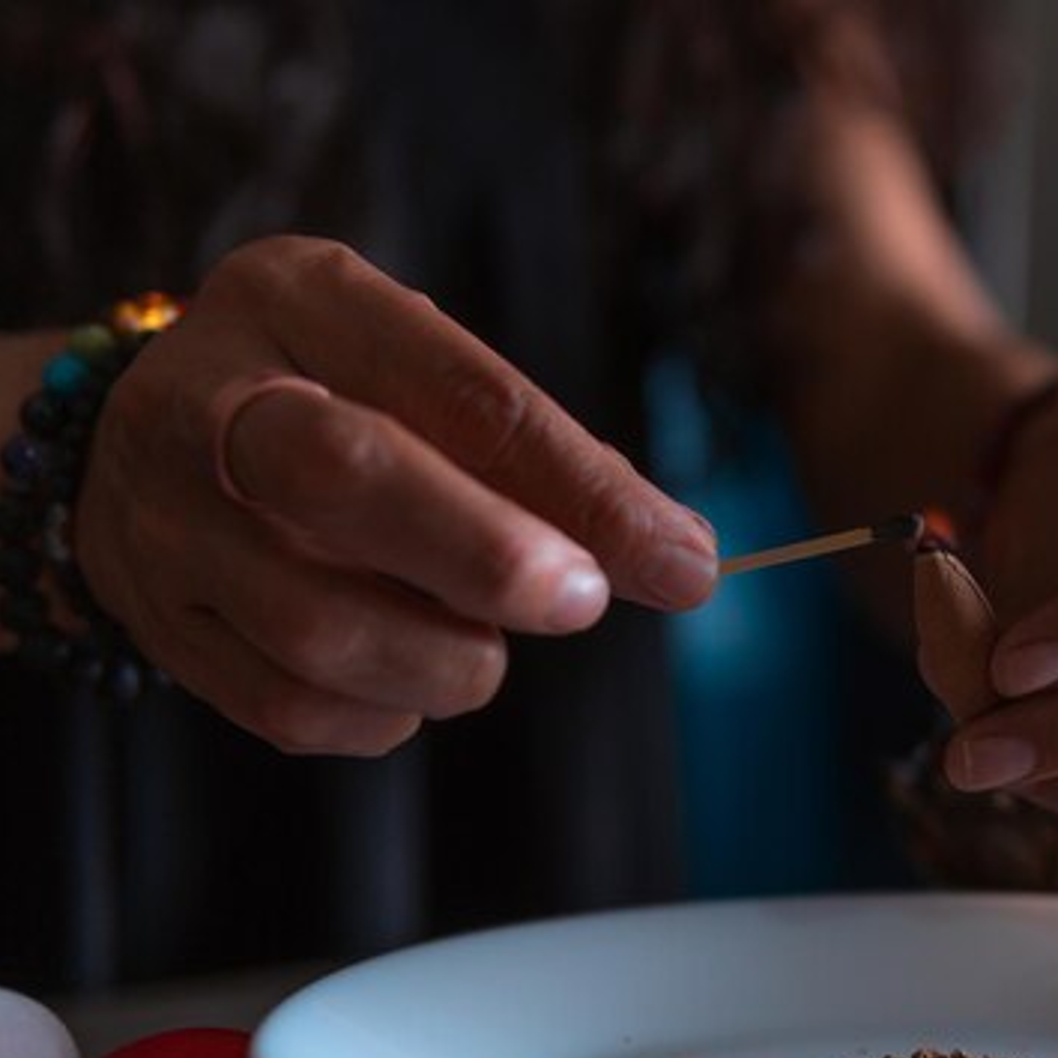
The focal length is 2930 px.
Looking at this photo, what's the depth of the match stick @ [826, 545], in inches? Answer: 20 in
